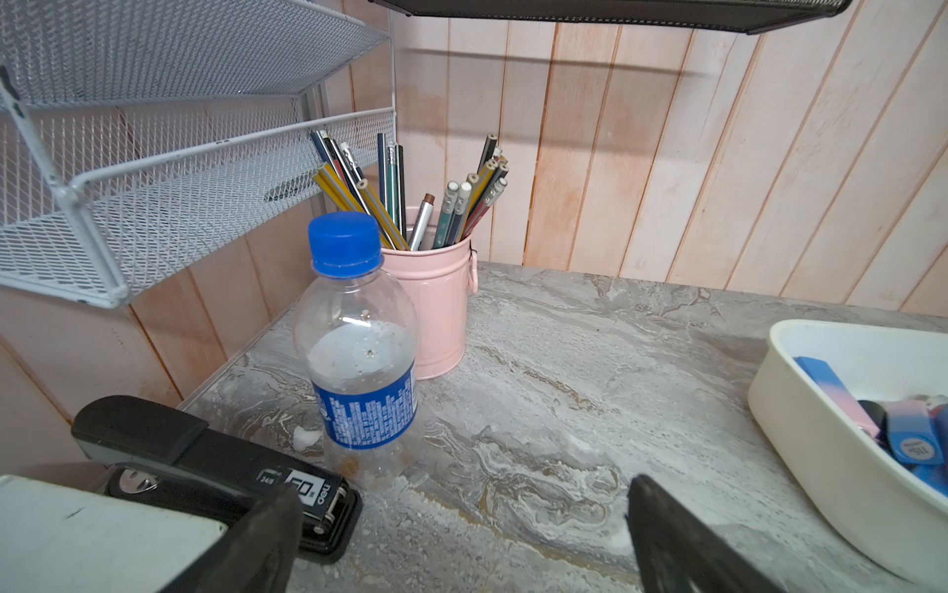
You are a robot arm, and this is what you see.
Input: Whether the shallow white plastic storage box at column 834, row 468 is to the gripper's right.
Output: yes
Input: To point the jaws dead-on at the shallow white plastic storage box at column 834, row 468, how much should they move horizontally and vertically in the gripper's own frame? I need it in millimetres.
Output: 216 millimetres to the right and 80 millimetres down
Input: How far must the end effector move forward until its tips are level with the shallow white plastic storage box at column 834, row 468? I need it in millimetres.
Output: 69 millimetres
